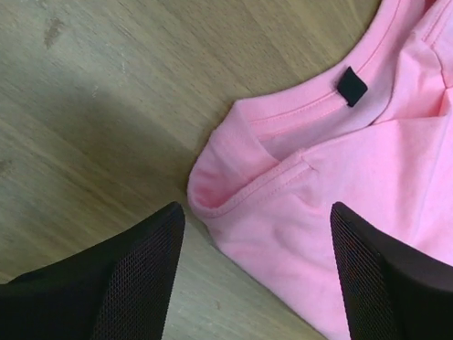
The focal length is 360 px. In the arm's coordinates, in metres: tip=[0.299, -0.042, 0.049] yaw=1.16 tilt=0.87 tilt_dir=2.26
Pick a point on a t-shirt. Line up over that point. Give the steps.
T-shirt: at (433, 155)
Spot straight below the gripper: (235, 196)
Error right in the image ≈ 0.135 m
Error up in the image ≈ 0.012 m
Image right, in the arm's axes = (cos(yaw), sin(yaw)) = (cos(1.16), sin(1.16)) = (0.399, 0.917)
Image up, in the arm's axes = (-sin(yaw), cos(yaw)) = (-0.917, 0.399)
Move = error right × image right + error up × image up = 0.135 × (0.399, 0.917) + 0.012 × (-0.917, 0.399) = (0.043, 0.129) m
Target = tip + move = (0.299, -0.042) + (0.043, 0.129) = (0.342, 0.087) m
Distance to move = √(0.043² + 0.129²) = 0.136 m
Already lined up (within 0.02 m)? 0.136 ≥ 0.02, so no
